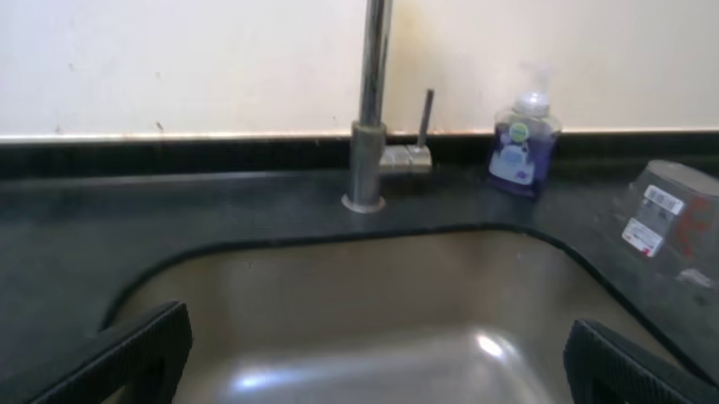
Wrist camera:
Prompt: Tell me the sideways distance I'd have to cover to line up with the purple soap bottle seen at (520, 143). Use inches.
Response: Estimate: 6.6 in right.

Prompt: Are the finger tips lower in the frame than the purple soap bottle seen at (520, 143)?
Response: Yes.

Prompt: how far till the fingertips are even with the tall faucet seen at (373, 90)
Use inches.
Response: Around 12.4 in forward.

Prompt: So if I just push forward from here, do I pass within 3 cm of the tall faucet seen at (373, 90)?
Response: Yes

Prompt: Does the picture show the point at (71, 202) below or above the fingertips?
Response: The point at (71, 202) appears above the fingertips in the picture.

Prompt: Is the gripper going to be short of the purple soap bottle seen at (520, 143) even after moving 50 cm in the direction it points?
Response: No

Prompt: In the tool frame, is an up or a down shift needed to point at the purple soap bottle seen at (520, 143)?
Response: Move down.

